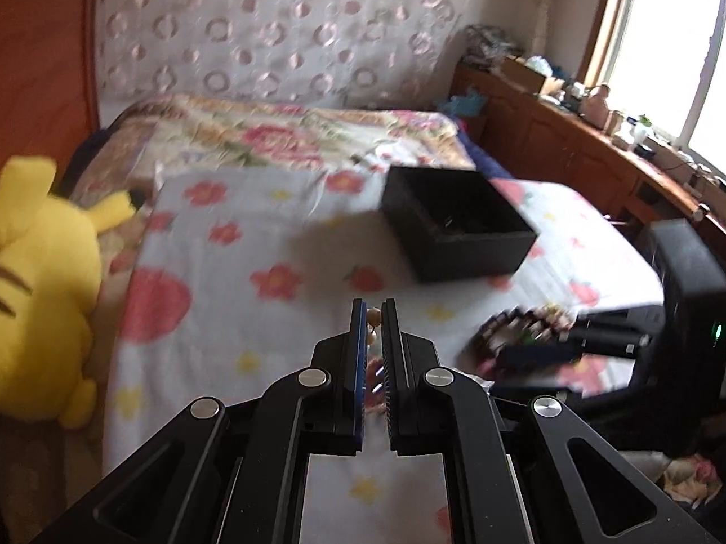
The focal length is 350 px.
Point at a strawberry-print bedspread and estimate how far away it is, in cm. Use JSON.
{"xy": [254, 263], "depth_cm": 29.5}
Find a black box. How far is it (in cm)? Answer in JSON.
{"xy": [470, 217], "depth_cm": 41.9}
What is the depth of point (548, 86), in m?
1.67
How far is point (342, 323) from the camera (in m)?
0.27
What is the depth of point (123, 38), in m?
1.38
